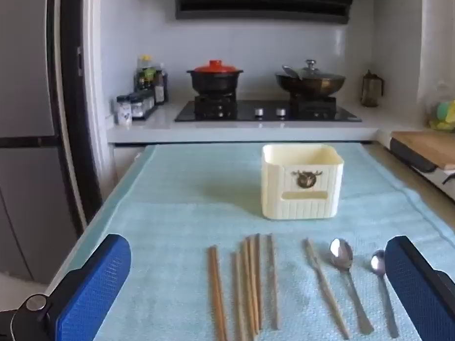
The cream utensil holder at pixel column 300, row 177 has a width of 16.2 centimeters.
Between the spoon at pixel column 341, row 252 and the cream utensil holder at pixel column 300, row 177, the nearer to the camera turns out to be the spoon.
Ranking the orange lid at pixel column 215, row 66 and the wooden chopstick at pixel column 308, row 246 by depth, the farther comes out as the orange lid.
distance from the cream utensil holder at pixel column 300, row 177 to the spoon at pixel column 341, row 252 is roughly 17.0 centimeters
